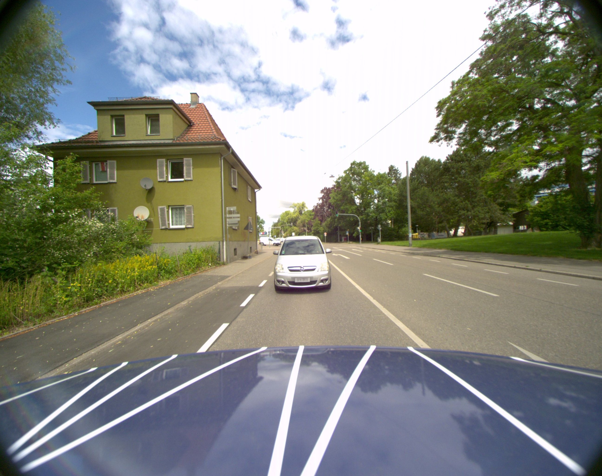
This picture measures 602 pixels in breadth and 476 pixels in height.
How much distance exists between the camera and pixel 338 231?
54.4m

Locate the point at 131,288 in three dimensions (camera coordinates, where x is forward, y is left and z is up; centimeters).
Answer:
(628, 506, -144)

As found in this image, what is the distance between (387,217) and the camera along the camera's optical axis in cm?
4280

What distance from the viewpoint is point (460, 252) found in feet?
55.6

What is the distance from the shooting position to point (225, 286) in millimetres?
7606

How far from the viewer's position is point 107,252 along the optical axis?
26.1 ft

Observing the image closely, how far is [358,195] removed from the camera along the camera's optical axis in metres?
48.4

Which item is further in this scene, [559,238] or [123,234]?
[559,238]

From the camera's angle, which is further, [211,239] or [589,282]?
[211,239]

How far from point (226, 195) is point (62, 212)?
803 cm

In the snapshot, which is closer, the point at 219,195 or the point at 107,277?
the point at 107,277

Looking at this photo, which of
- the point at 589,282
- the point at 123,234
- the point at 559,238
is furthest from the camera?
the point at 559,238

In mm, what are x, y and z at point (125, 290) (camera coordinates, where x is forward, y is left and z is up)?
(6053, 5043, -1427)

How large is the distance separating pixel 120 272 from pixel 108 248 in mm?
2350

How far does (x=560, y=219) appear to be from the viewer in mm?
11629

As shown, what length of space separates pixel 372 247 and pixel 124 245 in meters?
25.7

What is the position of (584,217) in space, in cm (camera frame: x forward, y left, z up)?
(1152, -1536, 125)

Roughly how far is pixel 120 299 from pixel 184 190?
316 inches

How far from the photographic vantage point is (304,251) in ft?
28.8

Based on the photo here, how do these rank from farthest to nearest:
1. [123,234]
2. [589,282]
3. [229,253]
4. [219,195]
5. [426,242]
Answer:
[426,242] → [229,253] → [219,195] → [123,234] → [589,282]

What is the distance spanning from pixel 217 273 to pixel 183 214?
473cm

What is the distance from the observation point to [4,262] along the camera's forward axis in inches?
191

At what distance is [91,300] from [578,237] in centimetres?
2057
